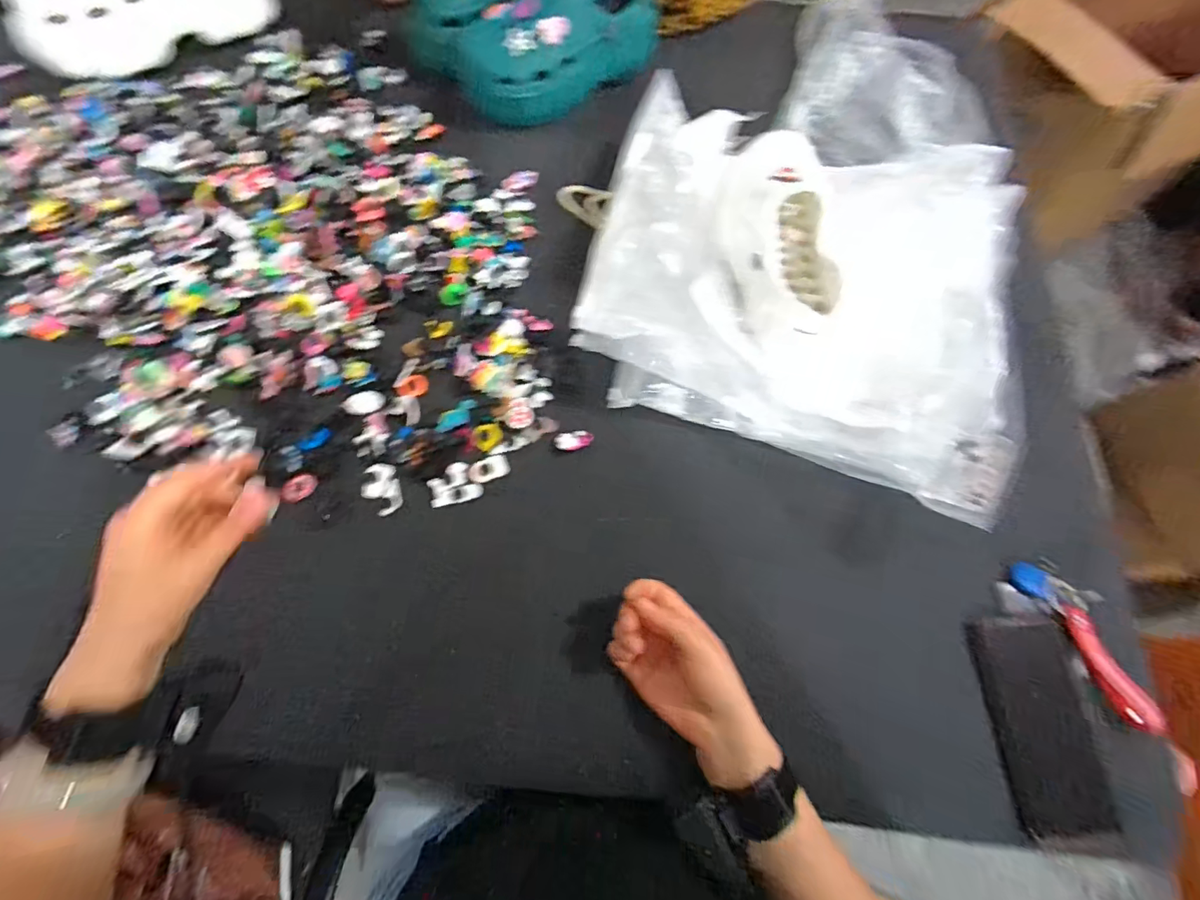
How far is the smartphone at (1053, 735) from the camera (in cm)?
41.8
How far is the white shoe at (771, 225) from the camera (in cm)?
50.1
